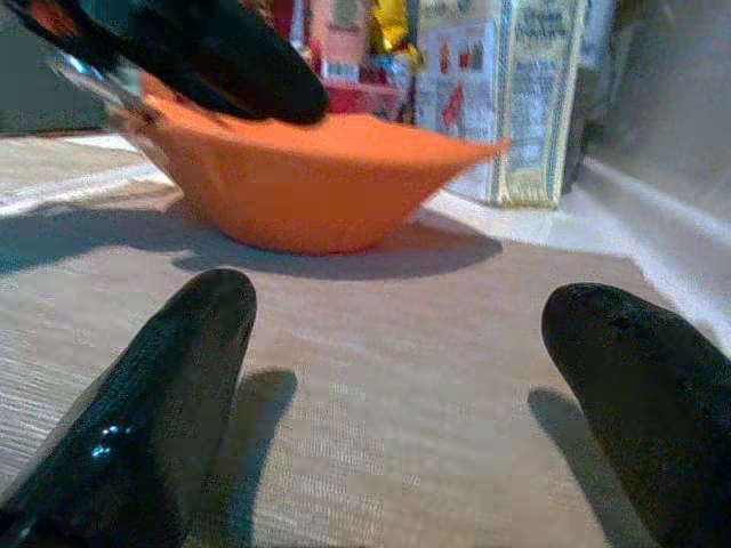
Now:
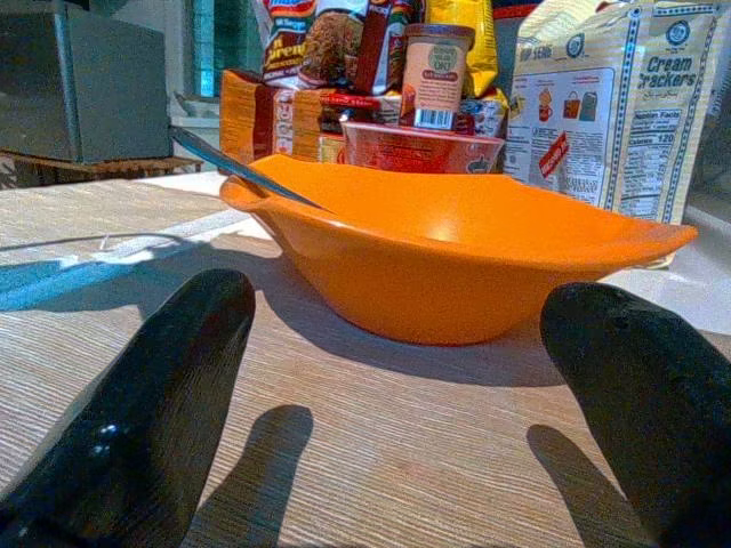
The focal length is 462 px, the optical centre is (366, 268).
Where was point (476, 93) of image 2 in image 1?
[387, 48]
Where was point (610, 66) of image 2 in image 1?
[492, 19]
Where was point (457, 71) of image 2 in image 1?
[359, 23]
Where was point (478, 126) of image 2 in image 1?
[390, 81]
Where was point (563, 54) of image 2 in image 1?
[456, 9]
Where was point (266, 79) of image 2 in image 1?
hidden
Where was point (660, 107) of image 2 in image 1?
[539, 59]
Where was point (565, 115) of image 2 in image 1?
[461, 67]
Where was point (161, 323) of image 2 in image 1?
on the gripper
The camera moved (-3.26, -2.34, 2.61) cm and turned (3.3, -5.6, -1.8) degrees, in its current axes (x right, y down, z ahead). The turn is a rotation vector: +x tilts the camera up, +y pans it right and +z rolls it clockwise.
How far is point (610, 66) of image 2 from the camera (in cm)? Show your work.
Match in image 1: (492, 19)
Lens distortion: small
Corrected for the turn = (492, 19) rotated by (-3.3, 5.6, 1.8) degrees = (545, 50)
Shift in x = 545 − 610 = -65 px
Pixels from centre = 545 − 366 = 179 px
Depth = (focal length × move right − pixels from centre × move ahead) / shift = (462 × (-3.26) − 179 × 2.61) / (-65) = (-1506.12 − 467.19) / (-65) = -1973.31 / (-65) = 30.4 cm
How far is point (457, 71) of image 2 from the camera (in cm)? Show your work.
Match in image 1: (359, 23)
Lens distortion: small
Corrected for the turn = (359, 23) rotated by (-3.3, 5.6, 1.8) degrees = (411, 56)
Shift in x = 411 − 457 = -46 px
Pixels from centre = 411 − 366 = 45 px
Depth = (focal length × move right − pixels from centre × move ahead) / shift = (462 × (-3.26) − 45 × 2.61) / (-46) = (-1506.12 − 117.45) / (-46) = -1623.57 / (-46) = 35.3 cm
